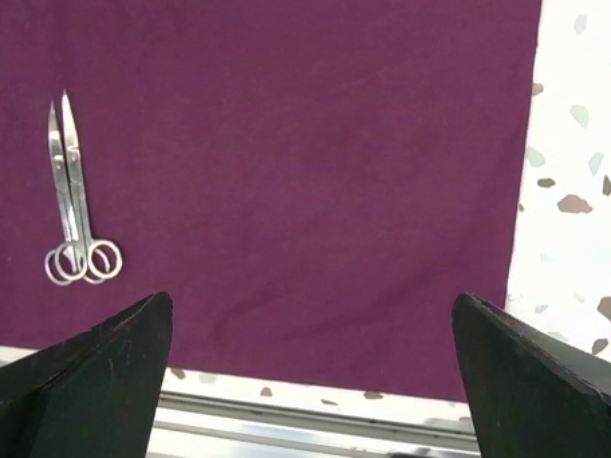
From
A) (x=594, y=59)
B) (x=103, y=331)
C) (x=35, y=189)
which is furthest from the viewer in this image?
(x=35, y=189)

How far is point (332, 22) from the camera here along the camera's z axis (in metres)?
0.336

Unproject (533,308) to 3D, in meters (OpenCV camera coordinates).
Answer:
(0.151, 0.053, 0.342)

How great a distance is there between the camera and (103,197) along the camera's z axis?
1.265 ft

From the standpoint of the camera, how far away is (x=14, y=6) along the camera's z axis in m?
0.376

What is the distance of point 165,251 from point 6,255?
0.133 meters

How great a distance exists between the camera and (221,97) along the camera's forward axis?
35.7cm

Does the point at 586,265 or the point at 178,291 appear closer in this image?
the point at 586,265

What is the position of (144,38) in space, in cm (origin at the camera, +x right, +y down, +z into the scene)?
(-10.9, -12.9, 36.1)

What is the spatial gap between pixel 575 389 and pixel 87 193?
14.60 inches

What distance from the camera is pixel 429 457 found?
37.2 centimetres

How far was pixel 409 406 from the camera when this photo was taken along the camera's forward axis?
1.212 ft

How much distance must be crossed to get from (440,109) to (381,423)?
22.3 centimetres

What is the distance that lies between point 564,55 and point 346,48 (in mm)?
132

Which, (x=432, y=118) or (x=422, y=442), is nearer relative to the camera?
(x=432, y=118)

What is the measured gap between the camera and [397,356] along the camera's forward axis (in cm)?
36.3

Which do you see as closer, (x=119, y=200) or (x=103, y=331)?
(x=103, y=331)

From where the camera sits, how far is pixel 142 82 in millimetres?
366

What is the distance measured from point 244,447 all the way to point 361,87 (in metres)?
0.277

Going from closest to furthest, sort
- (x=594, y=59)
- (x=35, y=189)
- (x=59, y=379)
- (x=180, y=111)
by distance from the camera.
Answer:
(x=59, y=379), (x=594, y=59), (x=180, y=111), (x=35, y=189)

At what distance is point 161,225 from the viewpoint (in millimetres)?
380

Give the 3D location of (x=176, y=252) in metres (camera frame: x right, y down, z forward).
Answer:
(-0.093, 0.017, 0.382)

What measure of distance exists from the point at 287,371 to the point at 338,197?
0.132 meters
